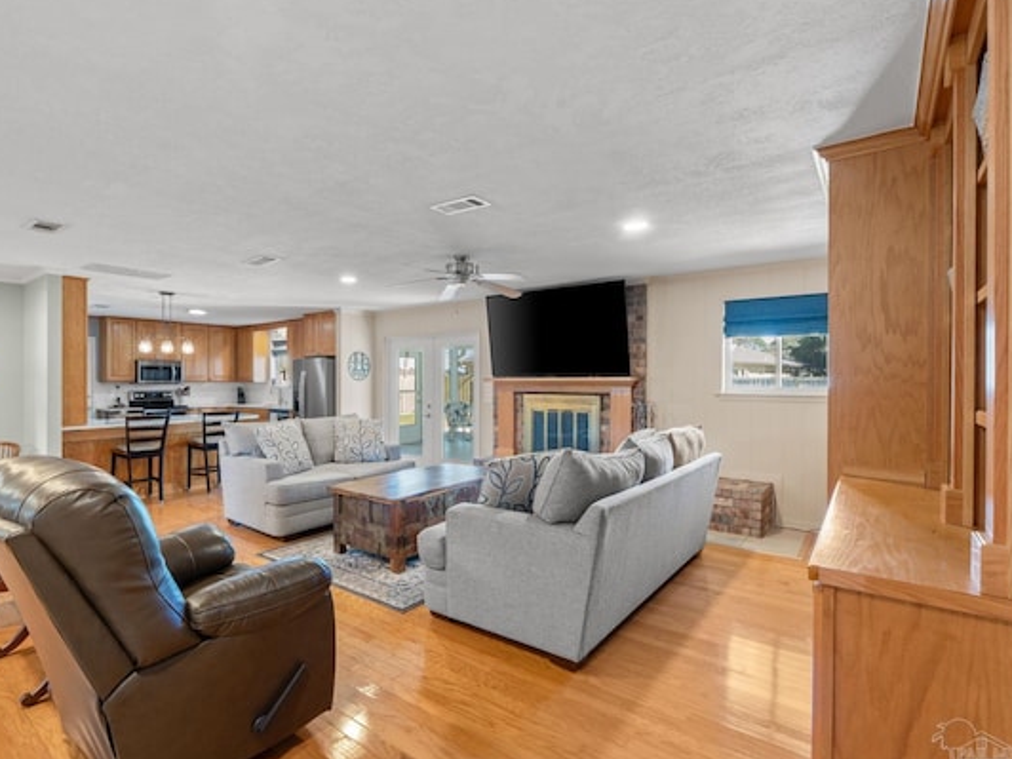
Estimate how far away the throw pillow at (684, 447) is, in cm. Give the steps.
Edges: (674, 427), (686, 464)
Physical size ≈ 27.6 cm
Apparent size = √((686 − 674)² + (464 − 427)²) = 39 px
Focal length ≈ 550 px
Distance from the camera = focal length × physical size / apparent size = 550 × 27.6 / 39 = 389.2 cm
